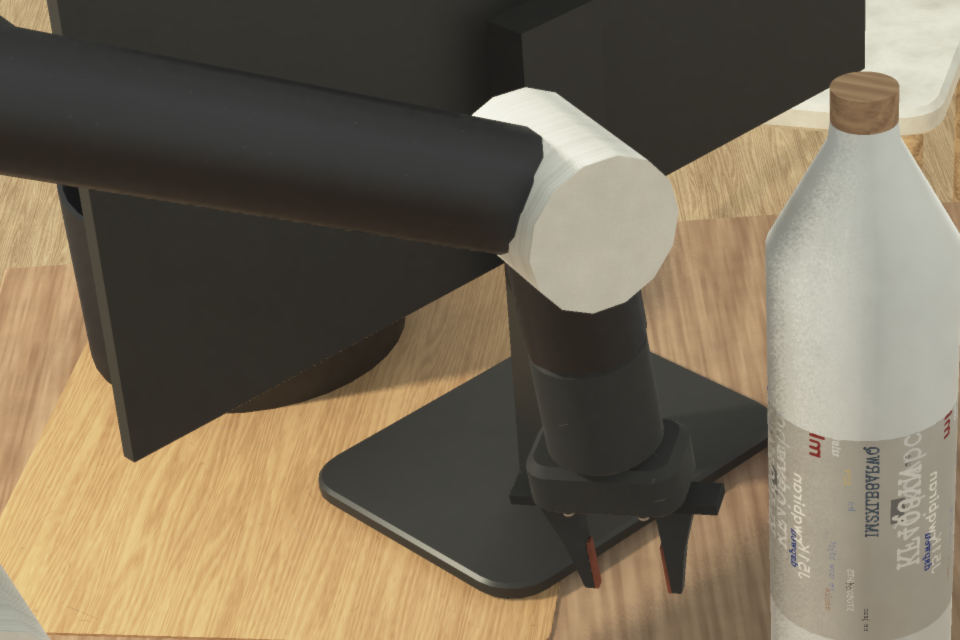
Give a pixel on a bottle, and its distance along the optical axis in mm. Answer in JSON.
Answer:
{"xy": [862, 385], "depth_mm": 1158}

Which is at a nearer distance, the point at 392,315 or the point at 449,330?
the point at 392,315

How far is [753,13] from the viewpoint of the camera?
1435 millimetres

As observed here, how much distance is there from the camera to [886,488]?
3.893 feet

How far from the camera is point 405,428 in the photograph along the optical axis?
146.9cm

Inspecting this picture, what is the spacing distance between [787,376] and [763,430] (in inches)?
10.49

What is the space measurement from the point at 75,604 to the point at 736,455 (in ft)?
1.20

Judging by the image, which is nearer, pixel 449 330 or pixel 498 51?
pixel 498 51

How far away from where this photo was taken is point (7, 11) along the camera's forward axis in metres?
3.92

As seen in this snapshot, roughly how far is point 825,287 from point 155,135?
1.137ft

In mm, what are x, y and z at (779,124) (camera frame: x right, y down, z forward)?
(286, -187, 2482)

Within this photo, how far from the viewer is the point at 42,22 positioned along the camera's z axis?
3880 mm

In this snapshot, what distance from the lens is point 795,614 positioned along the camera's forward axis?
48.99 inches

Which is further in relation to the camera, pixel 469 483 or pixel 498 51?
pixel 469 483

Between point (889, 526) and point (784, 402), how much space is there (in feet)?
0.25

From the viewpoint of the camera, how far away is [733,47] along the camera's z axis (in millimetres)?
1433

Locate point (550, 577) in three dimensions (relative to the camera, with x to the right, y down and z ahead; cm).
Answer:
(3.6, 13.3, 134.4)

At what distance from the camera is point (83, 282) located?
1.52m
